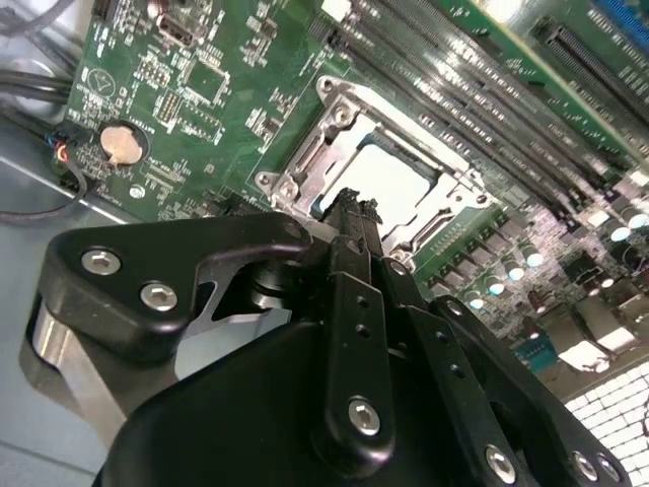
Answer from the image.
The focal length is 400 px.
Operator: In terms of distance from the camera, does the spot at pixel (54, 124) exceed the spot at pixel (415, 89)? (Y/N)
Robot: Y
Operator: Depth to the spot at pixel (264, 105), please. Report lengths in mm. Just the number.
Robot: 182
Operator: which of the spot at pixel (245, 258) and the spot at pixel (497, 160) does the camera see from farther away
Robot: spot at pixel (497, 160)
